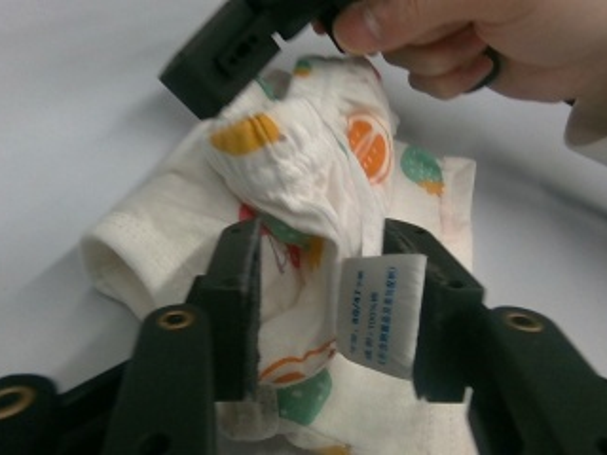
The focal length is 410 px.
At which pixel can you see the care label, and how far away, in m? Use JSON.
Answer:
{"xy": [380, 309], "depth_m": 0.081}

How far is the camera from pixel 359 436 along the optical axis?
0.115 metres

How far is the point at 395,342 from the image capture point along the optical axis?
0.079 meters

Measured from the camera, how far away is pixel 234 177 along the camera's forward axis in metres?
0.096

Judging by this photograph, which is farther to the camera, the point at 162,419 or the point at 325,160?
the point at 325,160

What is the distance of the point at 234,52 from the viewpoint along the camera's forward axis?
0.472 feet

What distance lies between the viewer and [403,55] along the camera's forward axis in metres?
0.183

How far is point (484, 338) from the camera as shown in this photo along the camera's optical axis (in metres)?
0.069

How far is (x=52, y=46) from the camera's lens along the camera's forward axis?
0.577ft

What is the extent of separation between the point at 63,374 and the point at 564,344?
0.355 feet

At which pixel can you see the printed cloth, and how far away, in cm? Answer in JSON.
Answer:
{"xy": [312, 171], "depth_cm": 9.4}

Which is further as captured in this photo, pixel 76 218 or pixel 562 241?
pixel 562 241

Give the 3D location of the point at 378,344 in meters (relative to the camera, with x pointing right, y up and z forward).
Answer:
(0.015, -0.023, 0.081)

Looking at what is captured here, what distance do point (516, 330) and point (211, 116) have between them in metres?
0.122

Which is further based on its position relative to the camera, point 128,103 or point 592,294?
point 592,294

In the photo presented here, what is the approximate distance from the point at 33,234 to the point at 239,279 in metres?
0.084

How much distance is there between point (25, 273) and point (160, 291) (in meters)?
0.055

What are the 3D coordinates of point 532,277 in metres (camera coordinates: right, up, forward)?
(0.107, -0.024, 0.198)

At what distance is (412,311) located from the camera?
0.077 metres
